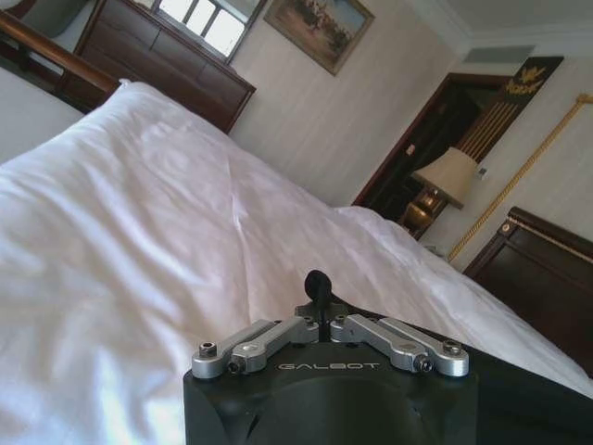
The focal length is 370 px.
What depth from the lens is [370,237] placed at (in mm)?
1472

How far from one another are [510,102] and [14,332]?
10.653 feet

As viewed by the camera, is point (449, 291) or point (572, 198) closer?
point (449, 291)

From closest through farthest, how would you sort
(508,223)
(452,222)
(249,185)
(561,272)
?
(249,185)
(561,272)
(508,223)
(452,222)

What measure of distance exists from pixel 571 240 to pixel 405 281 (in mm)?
1369

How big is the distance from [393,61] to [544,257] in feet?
7.61

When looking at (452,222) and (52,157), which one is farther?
(452,222)

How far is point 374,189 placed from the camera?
3.82 metres

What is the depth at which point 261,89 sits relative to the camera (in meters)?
3.28

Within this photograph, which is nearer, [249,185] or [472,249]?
[249,185]

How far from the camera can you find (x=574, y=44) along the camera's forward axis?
8.333ft

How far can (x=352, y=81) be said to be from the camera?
3444mm

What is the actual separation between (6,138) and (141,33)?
2095mm

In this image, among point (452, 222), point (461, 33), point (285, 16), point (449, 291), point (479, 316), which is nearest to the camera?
point (479, 316)

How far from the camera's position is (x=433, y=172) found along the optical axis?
2.53 meters

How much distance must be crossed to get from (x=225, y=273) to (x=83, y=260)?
164 mm

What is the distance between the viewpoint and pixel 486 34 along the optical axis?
3326 millimetres

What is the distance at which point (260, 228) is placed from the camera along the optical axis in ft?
2.26

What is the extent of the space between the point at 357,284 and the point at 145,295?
1.709ft

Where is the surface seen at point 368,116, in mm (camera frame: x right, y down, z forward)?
(692, -1107, 3626)

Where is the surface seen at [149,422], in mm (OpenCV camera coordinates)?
(-92, 120, 224)

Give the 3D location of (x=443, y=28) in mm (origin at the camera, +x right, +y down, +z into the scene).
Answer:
(1375, -1897, 3447)

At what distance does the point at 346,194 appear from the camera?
12.851 feet
